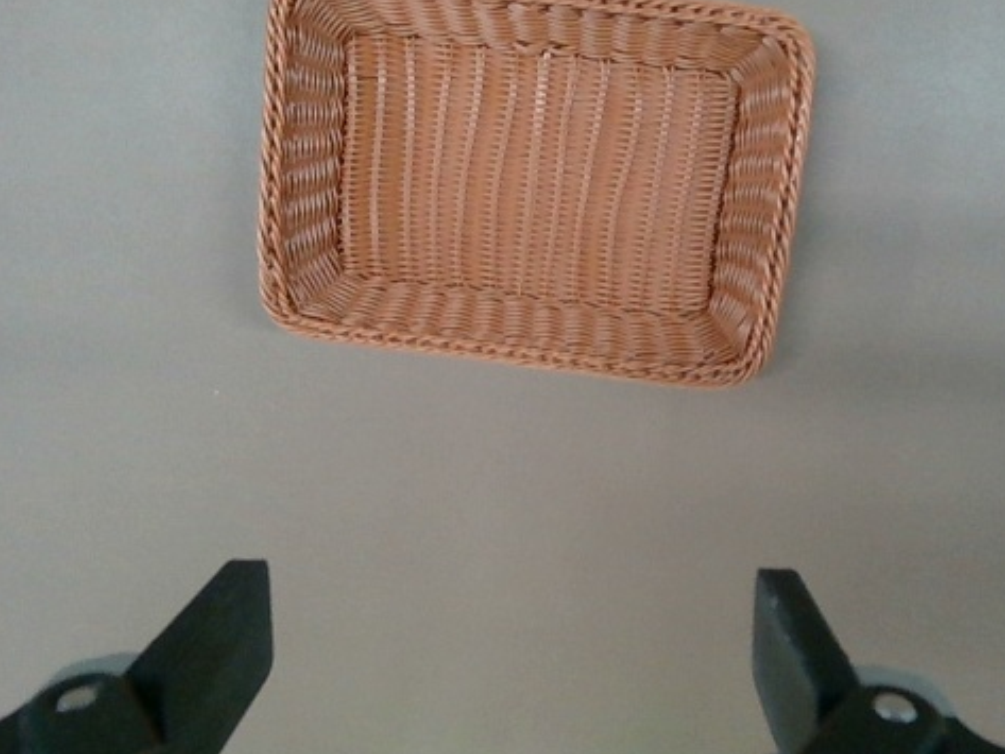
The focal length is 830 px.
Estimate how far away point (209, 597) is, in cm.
13.2
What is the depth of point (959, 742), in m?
0.103
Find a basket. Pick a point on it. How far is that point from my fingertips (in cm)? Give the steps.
Where the fingertips would meet: pixel (513, 613), depth ≈ 16.4 cm
Basket: pixel (534, 166), depth ≈ 58.7 cm
Ahead = object depth - fingertip depth = 58.7 - 16.4 = 42.3 cm
Right of the fingertips ≈ -1.2 cm
Down from the fingertips ≈ -15.9 cm
Distance = √(ahead² + right² + down²) = √(42.3² + (-1.2)² + (-15.9)²) = 45.2 cm
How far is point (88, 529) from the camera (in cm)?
65.1
